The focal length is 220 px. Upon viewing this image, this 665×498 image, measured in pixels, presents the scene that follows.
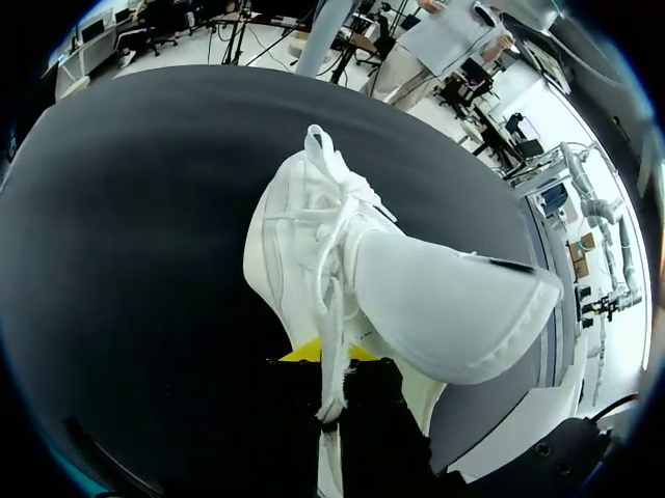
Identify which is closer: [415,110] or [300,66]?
[300,66]

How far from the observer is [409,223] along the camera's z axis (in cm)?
26.9

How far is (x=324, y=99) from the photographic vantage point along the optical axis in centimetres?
30.3

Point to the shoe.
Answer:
[313,250]

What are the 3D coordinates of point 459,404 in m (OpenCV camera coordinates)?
(0.178, 0.206, 0.210)

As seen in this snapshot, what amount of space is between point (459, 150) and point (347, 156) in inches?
15.46

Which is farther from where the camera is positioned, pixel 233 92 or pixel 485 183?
pixel 485 183

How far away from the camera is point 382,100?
3.804 ft

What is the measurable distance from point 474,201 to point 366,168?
0.277 metres

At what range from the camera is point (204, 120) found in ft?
0.677

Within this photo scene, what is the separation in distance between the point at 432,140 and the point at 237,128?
1.297 feet

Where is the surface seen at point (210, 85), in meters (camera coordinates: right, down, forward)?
(-0.190, -0.267, 0.230)

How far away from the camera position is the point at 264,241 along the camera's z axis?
16.3 centimetres

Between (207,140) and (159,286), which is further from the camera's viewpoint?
(207,140)

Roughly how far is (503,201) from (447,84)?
4459 mm

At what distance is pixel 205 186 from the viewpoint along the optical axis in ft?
0.602

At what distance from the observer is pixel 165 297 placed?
0.141 metres

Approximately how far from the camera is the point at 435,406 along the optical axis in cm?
19.7
